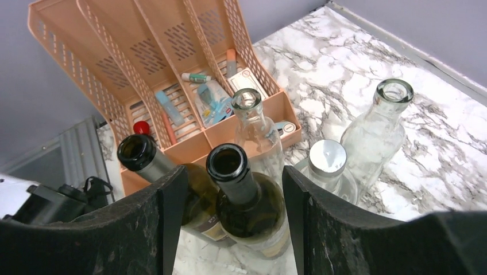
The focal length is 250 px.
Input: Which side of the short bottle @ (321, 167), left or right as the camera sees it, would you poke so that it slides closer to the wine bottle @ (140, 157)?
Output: Right
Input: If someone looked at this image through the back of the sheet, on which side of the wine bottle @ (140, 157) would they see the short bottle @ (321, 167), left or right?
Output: Left
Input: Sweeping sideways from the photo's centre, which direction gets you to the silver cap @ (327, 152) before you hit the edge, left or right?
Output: Right
